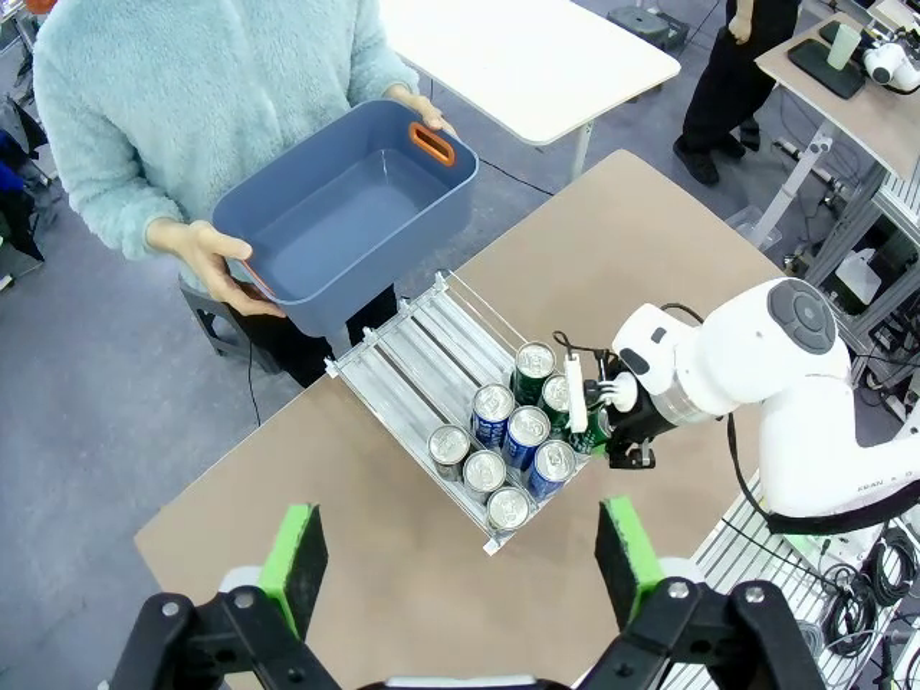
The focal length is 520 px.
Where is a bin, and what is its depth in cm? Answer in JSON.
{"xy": [337, 214], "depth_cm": 65.4}
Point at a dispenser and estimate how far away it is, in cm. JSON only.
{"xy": [410, 347], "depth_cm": 81.3}
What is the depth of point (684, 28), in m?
2.552
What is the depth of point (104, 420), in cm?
163.2
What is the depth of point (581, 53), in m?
1.179
